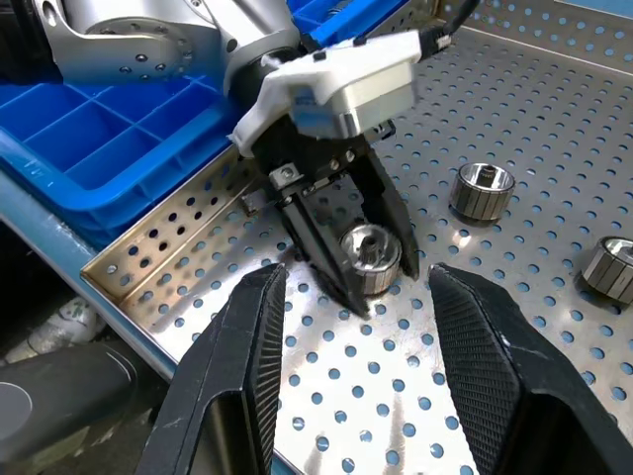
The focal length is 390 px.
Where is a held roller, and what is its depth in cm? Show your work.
Location: (367, 252)
Edges: (360, 223), (388, 285)
Size in the image = sqrt((388 - 360)^2 + (285 - 223)^2) = 68 px
Physical size ≈ 3.9 cm
Distance from the camera = focal length * physical size / size in the image = 390 * 3.9 / 68 = 22.4 cm
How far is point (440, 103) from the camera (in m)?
0.314
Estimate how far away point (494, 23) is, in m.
0.368
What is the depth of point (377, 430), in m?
0.186
